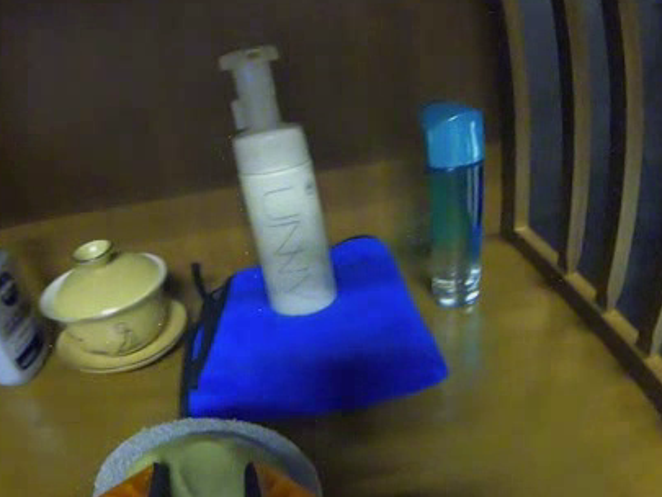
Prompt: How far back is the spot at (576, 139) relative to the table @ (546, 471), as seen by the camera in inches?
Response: About 2.7 in

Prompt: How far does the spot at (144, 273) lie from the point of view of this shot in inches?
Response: About 12.0 in

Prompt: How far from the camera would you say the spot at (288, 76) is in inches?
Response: About 13.7 in

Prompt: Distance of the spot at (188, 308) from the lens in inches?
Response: About 14.1 in

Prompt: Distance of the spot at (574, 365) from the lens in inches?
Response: About 11.0 in

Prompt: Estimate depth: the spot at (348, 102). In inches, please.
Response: About 14.3 in

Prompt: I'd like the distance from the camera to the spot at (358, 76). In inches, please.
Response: About 13.9 in

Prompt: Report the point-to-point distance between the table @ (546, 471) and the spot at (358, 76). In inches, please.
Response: About 11.7 in

